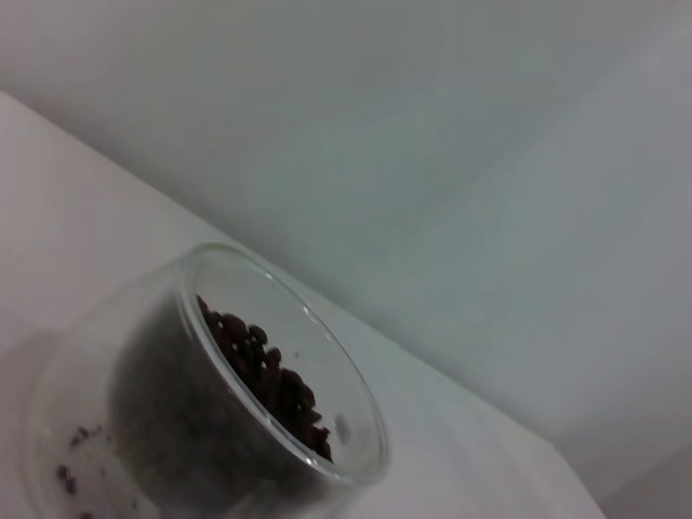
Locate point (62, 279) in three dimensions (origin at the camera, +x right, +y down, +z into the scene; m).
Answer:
(-0.112, 0.007, 0.269)

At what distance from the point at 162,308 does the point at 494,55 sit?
13.39 inches

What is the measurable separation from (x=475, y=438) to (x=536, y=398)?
227 mm

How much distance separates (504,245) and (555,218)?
0.163 feet

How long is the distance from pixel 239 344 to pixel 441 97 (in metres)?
0.29

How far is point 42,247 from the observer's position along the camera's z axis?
0.28 metres

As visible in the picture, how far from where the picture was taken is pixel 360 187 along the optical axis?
1.581ft

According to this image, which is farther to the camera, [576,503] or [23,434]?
[576,503]

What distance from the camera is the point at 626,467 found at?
3.388 ft

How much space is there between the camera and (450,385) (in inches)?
25.67

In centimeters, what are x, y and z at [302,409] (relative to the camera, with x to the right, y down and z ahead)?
(-1.2, 4.7, 21.2)

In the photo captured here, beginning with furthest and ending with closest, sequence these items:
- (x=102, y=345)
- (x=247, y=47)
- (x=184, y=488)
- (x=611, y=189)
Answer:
(x=611, y=189), (x=247, y=47), (x=102, y=345), (x=184, y=488)

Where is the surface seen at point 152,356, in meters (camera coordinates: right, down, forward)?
(-0.049, 0.025, 0.173)

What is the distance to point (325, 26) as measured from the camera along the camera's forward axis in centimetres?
39.0

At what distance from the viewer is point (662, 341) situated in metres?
0.80

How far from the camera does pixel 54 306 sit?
254mm

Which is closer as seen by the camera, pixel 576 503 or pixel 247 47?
pixel 247 47

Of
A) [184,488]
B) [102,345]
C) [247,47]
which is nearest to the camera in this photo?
[184,488]

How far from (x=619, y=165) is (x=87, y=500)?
50.2 cm

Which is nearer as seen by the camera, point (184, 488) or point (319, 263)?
point (184, 488)

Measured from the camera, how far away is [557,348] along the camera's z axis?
0.73 metres

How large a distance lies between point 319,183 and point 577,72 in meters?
0.20

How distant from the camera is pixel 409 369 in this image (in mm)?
575
